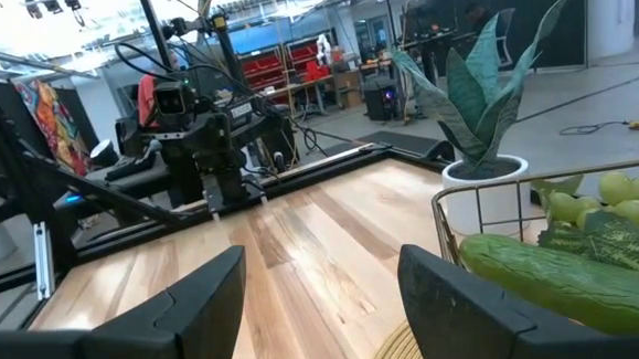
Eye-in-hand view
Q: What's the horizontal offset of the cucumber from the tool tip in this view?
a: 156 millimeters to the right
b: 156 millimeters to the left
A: a
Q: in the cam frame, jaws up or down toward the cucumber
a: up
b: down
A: b
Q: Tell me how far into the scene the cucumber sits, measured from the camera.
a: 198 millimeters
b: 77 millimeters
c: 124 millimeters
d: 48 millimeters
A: a
